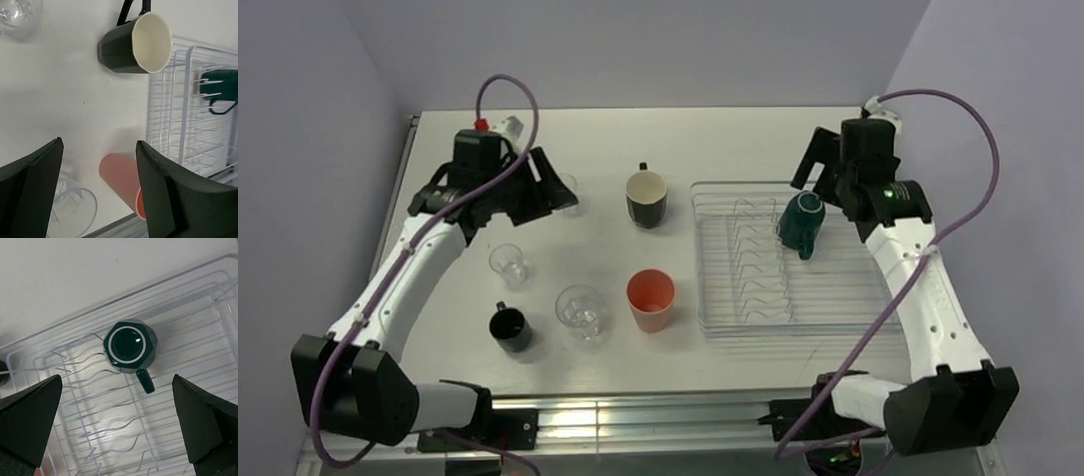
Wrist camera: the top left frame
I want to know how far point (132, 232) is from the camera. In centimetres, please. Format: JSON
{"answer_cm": 49.3}
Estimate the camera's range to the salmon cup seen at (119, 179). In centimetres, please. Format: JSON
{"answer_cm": 33.6}
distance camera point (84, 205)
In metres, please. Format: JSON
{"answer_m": 0.391}
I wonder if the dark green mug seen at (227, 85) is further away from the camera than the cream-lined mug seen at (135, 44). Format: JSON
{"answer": true}
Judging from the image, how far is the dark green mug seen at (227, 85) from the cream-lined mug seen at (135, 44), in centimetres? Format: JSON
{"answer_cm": 31.3}
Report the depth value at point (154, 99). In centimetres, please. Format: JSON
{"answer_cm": 46.7}
